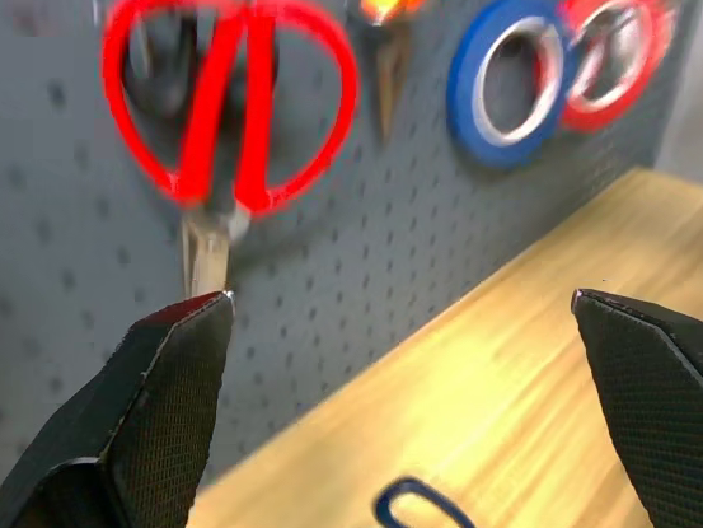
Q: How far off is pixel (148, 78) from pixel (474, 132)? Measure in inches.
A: 8.9 inches.
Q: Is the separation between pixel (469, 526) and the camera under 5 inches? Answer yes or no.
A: No.
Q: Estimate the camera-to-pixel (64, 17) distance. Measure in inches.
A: 7.0 inches.
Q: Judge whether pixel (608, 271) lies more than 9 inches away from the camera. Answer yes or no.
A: Yes.
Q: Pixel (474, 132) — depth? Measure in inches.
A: 13.5 inches.
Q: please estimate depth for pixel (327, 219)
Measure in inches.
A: 12.0 inches.
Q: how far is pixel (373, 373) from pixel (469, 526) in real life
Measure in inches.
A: 5.2 inches.
